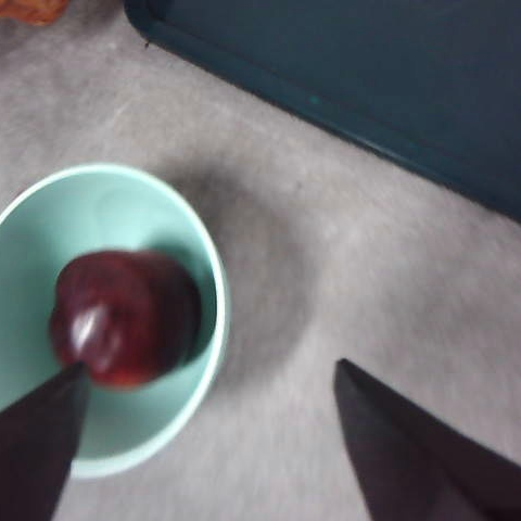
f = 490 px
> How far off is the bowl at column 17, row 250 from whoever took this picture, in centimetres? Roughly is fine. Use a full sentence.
In this image, the depth of the bowl at column 17, row 250 is roughly 23 cm.
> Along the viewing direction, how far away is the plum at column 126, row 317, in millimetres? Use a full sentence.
The plum at column 126, row 317 lies at roughly 192 mm from the camera.
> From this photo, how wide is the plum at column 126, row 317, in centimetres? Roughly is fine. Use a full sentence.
The plum at column 126, row 317 is approximately 6 cm in width.
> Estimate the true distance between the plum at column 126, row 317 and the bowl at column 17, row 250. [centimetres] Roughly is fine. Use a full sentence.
The estimated distance from the bowl at column 17, row 250 to the plum at column 126, row 317 is 7 cm.
